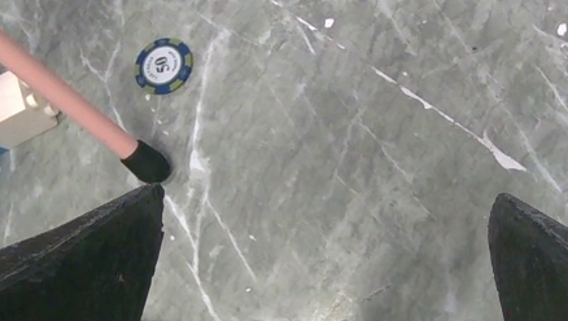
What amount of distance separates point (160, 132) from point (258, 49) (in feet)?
0.271

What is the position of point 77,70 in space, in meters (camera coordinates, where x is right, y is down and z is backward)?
(-0.140, -0.062, -0.399)

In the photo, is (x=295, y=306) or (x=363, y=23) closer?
(x=295, y=306)

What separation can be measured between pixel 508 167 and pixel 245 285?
0.164m

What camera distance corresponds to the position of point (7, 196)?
15.29 inches

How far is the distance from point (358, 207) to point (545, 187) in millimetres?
105

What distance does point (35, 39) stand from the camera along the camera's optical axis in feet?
1.364

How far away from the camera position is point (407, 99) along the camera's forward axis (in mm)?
329

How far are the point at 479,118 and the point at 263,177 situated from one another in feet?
0.433

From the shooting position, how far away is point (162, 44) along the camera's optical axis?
0.383 m

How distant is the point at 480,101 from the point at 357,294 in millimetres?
131

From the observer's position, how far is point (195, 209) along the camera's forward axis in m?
0.349

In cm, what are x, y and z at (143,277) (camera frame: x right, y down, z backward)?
(-3.4, 2.8, -14.2)

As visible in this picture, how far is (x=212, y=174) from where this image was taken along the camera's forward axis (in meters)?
0.352

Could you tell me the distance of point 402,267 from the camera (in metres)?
0.306

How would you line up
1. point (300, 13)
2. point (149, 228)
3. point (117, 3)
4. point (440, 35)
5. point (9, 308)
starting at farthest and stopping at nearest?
point (117, 3)
point (300, 13)
point (440, 35)
point (149, 228)
point (9, 308)

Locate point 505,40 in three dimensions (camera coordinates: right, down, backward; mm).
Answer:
(133, -72, -321)

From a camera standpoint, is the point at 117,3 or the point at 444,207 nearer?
the point at 444,207

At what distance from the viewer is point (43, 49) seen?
0.412m

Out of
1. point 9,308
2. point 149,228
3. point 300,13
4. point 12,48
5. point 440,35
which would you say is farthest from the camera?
point 300,13

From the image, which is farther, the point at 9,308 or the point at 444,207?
the point at 444,207

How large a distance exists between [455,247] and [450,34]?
0.425 feet

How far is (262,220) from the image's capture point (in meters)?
0.335
